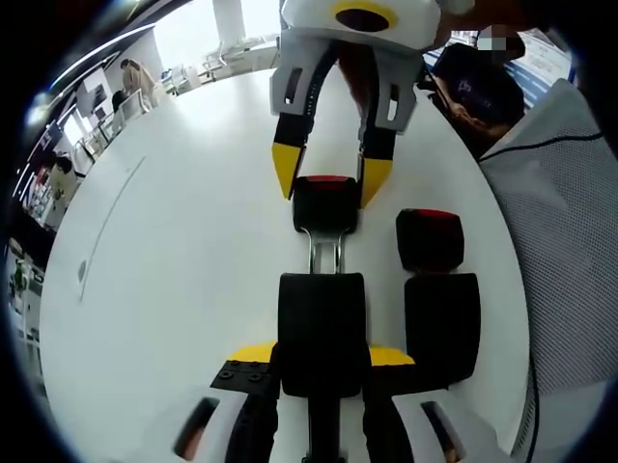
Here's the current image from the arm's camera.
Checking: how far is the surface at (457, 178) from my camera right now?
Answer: 18.8 cm
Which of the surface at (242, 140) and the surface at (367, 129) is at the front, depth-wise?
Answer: the surface at (367, 129)
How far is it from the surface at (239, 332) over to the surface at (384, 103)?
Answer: 18.3 cm
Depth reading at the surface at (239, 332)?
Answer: 12.4 cm
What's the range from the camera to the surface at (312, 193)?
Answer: 14.4 cm
